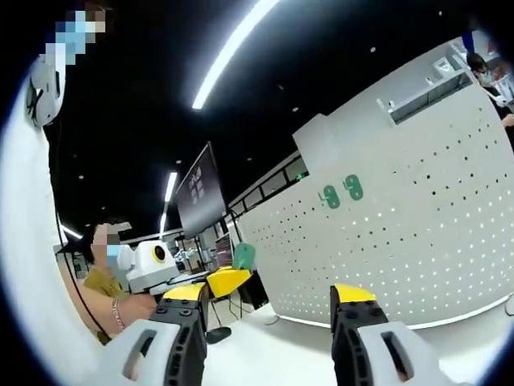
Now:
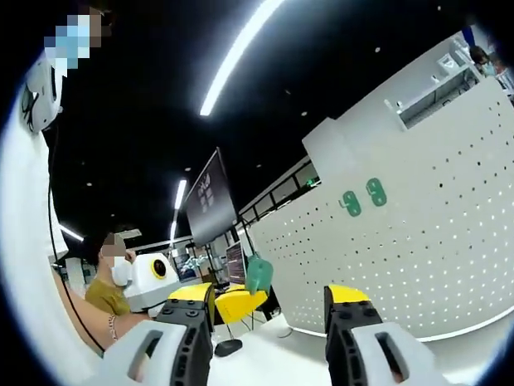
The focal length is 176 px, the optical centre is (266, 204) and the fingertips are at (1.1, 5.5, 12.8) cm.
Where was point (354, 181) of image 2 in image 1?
[333, 176]
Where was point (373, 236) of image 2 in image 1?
[351, 228]
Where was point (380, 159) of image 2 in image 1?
[361, 157]
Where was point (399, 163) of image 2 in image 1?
[376, 161]
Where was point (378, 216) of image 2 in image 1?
[356, 209]
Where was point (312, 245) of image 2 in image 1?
[296, 235]
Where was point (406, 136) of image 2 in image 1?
[387, 134]
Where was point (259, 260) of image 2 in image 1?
[244, 244]
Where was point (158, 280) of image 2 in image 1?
[159, 264]
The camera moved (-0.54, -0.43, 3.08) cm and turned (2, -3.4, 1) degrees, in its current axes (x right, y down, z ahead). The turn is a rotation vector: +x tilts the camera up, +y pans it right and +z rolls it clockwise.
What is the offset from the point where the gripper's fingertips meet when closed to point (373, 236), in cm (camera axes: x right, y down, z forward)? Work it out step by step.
Same point in image 1: (351, 228)
Lens distortion: too large to triangulate
Depth ≈ 24.9 cm
Right of the camera ≈ 17.8 cm
Down from the camera ≈ 5.5 cm
Offset = (right, down, depth) - fingertips = (17.8, 5.5, 24.9) - (1.1, 5.5, 12.8) = (16.7, 0.0, 12.1) cm
Between the fingers? no
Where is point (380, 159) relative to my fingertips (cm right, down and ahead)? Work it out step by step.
Same point in image 1: (361, 157)
Lens distortion: too large to triangulate
Depth ≈ 22.1 cm
Right of the camera ≈ 17.6 cm
Down from the camera ≈ -6.8 cm
Offset = (right, down, depth) - fingertips = (17.6, -6.8, 22.1) - (1.1, 5.5, 12.8) = (16.5, -12.3, 9.3) cm
Between the fingers? no
